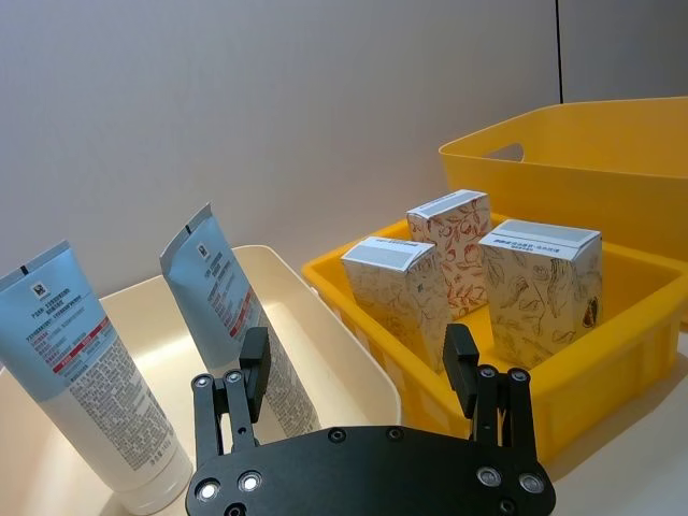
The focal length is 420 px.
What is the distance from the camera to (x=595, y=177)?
29.8cm

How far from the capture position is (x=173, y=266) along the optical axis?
0.190 m

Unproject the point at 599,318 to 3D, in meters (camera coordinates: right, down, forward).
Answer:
(0.162, 0.037, 0.266)

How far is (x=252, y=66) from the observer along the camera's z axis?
0.420m

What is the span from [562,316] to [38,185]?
1.461ft

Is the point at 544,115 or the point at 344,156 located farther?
the point at 544,115

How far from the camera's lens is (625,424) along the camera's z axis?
0.245 m

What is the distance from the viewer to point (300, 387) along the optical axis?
0.853 ft

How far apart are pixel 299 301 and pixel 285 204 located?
0.142 m

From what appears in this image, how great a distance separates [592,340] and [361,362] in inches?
5.00

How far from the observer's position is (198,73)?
405 mm

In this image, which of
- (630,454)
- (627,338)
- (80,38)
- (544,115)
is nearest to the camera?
(627,338)

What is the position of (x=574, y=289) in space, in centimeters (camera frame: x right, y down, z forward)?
(13.2, 1.7, 23.9)

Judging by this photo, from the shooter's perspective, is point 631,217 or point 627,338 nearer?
point 627,338

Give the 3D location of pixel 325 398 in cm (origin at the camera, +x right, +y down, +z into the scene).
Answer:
(-1.4, 10.8, 32.9)

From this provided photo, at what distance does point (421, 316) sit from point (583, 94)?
484 millimetres

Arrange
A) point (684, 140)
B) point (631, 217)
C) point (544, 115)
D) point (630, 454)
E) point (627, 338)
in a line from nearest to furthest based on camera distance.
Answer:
point (627, 338), point (630, 454), point (631, 217), point (684, 140), point (544, 115)

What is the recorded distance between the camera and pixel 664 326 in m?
0.216

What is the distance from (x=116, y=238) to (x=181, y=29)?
0.210m

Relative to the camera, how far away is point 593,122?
49.1 cm

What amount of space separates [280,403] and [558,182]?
10.38 inches

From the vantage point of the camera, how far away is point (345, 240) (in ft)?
1.695

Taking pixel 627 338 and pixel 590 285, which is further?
pixel 590 285
